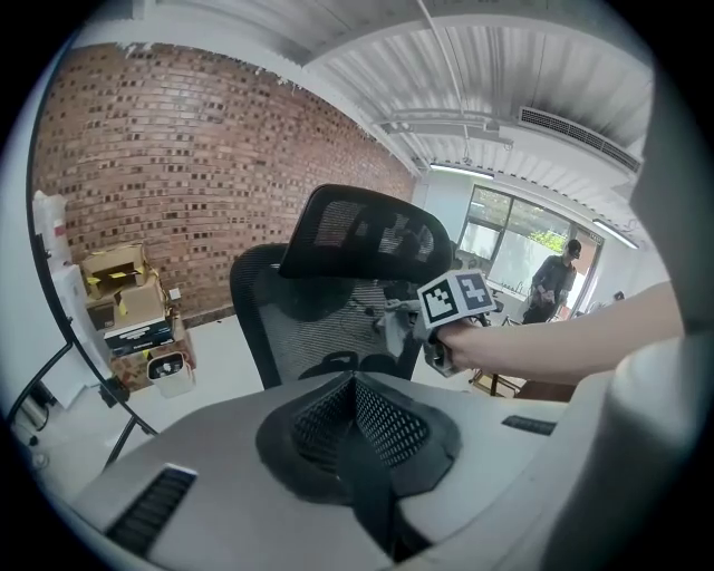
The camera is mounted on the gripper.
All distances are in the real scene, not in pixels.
1. Distance between pixel (437, 199) and pixel (402, 136) please
around 134 cm
2. Camera-to-pixel (503, 291) range?
around 232 cm
3. how far away is pixel (413, 185) from pixel (503, 291)
around 241 cm
4. distance from camera to pixel (441, 166)?
around 219 cm
